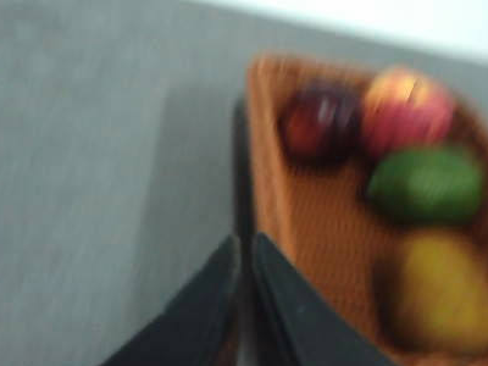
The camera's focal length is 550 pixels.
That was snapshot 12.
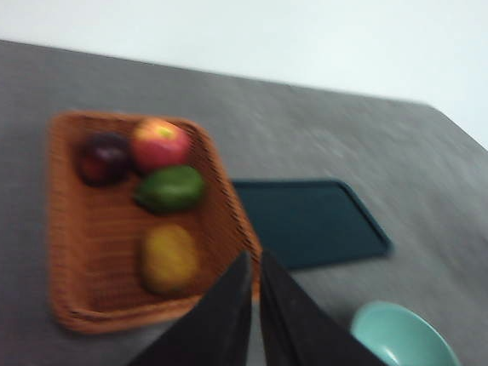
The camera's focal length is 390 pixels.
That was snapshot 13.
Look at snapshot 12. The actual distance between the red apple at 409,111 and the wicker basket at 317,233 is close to 11.5 centimetres.
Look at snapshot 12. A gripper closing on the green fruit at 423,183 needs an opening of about 5.1 centimetres.
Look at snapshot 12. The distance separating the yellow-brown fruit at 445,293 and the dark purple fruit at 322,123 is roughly 15.1 centimetres.
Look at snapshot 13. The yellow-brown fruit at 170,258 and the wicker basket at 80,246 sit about 9.6 centimetres from each other.
